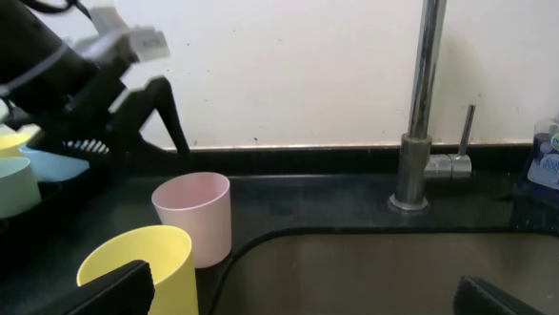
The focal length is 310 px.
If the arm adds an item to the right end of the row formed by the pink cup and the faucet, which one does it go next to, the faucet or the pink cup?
the faucet

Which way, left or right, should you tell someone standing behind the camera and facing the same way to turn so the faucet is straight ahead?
right

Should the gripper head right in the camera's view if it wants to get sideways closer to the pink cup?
no

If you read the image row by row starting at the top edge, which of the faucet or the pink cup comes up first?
the faucet

